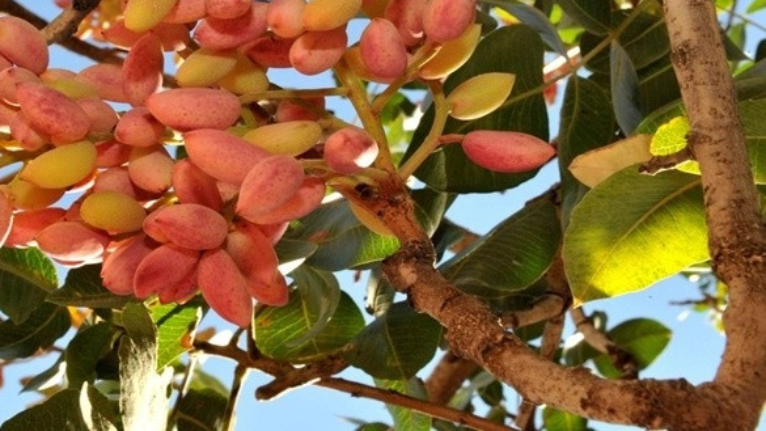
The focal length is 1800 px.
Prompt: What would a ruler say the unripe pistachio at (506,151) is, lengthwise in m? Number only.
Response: 0.021

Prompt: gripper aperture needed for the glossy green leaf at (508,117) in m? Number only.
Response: 0.034

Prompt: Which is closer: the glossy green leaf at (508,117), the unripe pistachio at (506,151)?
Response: unripe pistachio

